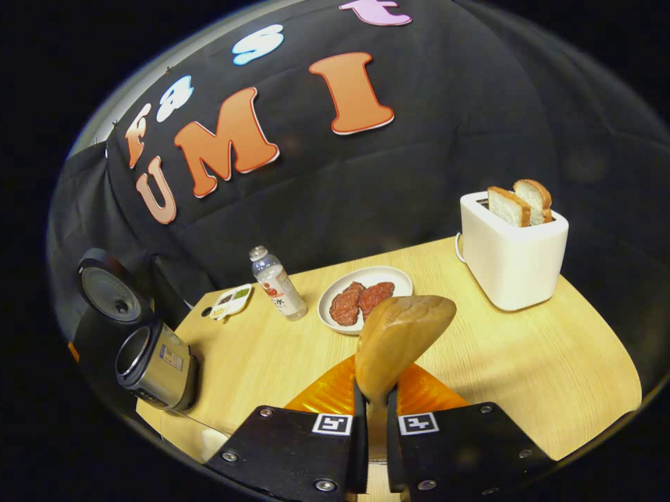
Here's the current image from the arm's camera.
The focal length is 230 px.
farther object (the toaster located at x=514, y=254 | the plate located at x=333, y=293):
plate
the spot at pixel x=532, y=309 observed depth (millimetres):
240
lens-to-spot at pixel x=518, y=341 distance (millimetres):
208
point-to-point distance the plate located at x=333, y=293–the toaster located at x=514, y=254 (millimetres):
371
true distance the spot at pixel x=276, y=393 to the spot at pixel x=283, y=249 (millimetres):
498
farther one between the spot at pixel x=276, y=393 and the spot at pixel x=431, y=199:
spot at pixel x=431, y=199
the spot at pixel x=259, y=201/the spot at pixel x=415, y=145 farther from lens:
spot at pixel x=259, y=201
the spot at pixel x=283, y=249 z-depth (millimetres):
710
